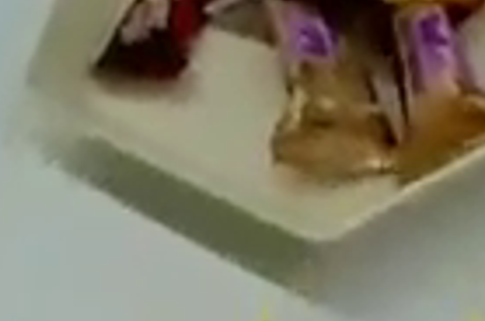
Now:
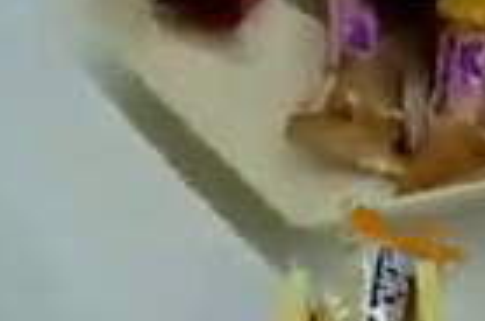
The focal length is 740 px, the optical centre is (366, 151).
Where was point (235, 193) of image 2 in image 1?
[236, 233]
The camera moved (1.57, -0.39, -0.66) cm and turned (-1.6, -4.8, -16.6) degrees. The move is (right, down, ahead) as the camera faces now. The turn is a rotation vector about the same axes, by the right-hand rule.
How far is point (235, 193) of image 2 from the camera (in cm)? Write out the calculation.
Match in image 1: (236, 233)
Lens distortion: small
Corrected for the turn = (236, 233) rotated by (1.6, 4.8, 16.6) degrees = (284, 180)
Parallax in x = 284 − 235 = 49 px
Pixels from centre = 284 − 366 = -82 px
Depth = (focal length × move right − pixels from centre × move ahead) ÷ parallax = (740 × 1.57 − (-82) × (-0.66)) ÷ 49 = (1161.8 − 54.12) ÷ 49 = 1107.68 ÷ 49 = 22.6 cm
